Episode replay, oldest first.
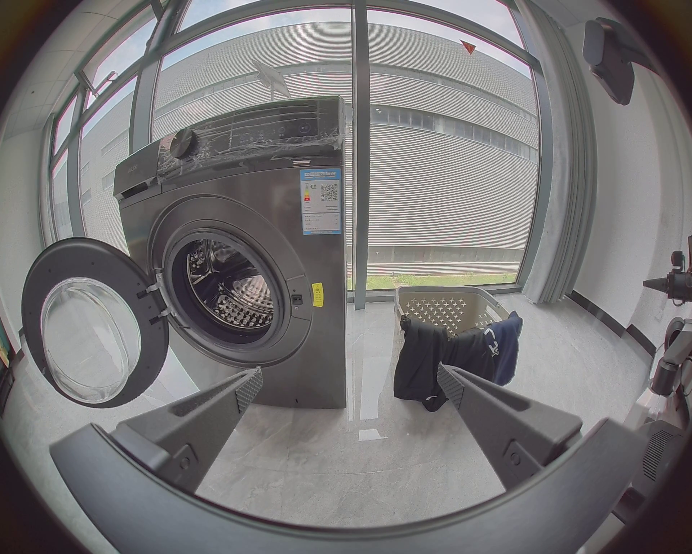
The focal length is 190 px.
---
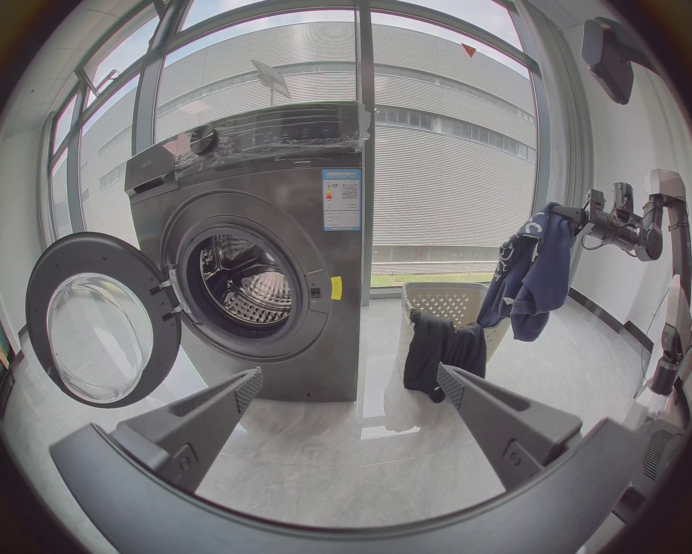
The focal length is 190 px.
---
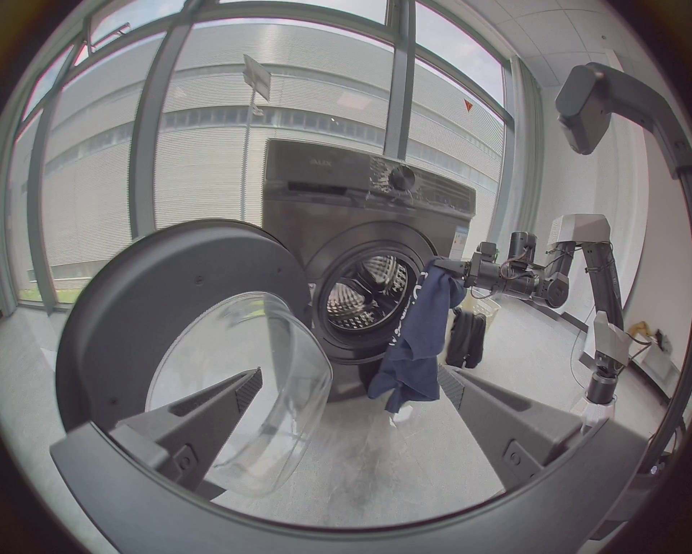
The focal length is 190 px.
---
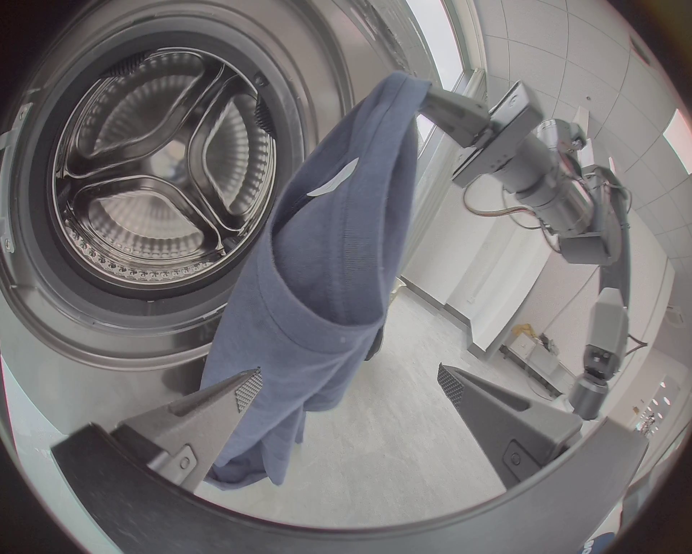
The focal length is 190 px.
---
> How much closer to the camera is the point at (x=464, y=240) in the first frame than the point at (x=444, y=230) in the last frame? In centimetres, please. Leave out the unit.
92.5
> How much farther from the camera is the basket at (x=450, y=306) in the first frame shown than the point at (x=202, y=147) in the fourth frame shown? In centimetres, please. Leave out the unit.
41.8
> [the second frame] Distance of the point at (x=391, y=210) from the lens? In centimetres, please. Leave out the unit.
109.1
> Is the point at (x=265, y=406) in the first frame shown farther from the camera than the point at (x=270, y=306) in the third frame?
yes
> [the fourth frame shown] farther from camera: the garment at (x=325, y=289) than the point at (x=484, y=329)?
no
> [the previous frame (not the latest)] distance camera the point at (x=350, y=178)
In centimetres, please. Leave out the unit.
35.5
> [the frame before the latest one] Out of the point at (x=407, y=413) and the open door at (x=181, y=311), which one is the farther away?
point at (x=407, y=413)
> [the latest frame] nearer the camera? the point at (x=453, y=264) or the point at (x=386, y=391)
point at (x=386, y=391)
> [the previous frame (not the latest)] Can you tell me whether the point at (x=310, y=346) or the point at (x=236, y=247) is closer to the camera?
point at (x=236, y=247)
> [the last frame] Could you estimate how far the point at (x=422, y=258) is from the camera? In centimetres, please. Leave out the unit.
227.7
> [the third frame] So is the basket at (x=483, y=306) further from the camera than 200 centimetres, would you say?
no
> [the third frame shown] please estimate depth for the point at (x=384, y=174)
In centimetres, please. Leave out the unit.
37.7
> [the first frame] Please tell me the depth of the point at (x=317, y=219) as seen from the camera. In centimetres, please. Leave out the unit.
31.1
